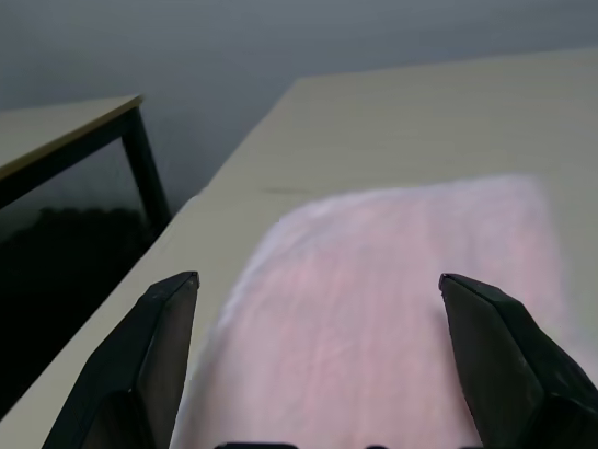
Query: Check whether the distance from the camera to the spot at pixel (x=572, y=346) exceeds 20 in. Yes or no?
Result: No.
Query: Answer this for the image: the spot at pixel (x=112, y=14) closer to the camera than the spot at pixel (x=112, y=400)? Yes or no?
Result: No.
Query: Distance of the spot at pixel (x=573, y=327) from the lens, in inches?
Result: Depth: 9.4 in.
